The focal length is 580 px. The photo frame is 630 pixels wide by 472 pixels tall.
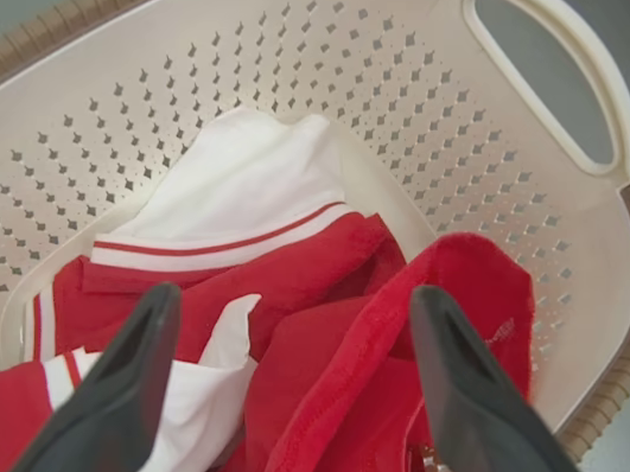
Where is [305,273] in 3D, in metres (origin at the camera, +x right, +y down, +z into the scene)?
(-0.004, 0.021, 0.314)

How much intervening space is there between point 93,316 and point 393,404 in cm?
17.6

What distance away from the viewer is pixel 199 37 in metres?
0.27

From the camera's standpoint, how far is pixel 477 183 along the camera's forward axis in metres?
0.31

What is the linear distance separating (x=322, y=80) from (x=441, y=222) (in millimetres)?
106

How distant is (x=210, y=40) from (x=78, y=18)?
0.07 m

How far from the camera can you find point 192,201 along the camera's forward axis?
1.147 feet

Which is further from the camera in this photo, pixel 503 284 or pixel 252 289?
pixel 252 289

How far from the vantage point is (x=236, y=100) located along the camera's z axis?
334mm

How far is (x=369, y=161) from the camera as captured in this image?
354 mm

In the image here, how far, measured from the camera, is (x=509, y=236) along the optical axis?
0.30 m

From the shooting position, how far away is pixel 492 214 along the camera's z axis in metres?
0.31

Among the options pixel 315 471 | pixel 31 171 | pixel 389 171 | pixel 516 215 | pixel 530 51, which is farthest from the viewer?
pixel 530 51

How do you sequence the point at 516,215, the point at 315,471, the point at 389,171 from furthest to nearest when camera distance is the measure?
1. the point at 389,171
2. the point at 516,215
3. the point at 315,471

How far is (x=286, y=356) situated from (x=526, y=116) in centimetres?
15.9

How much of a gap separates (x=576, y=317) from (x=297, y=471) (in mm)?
141

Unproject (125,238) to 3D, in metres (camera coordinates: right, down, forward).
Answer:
(-0.111, 0.002, 0.332)

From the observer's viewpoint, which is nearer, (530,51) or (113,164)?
(113,164)

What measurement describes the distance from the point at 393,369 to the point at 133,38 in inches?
7.02

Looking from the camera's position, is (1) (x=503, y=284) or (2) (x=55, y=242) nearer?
(1) (x=503, y=284)

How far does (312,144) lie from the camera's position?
350mm

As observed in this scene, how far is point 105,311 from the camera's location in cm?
31.3

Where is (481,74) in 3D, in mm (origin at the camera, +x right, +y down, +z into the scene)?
(79, -76, 278)
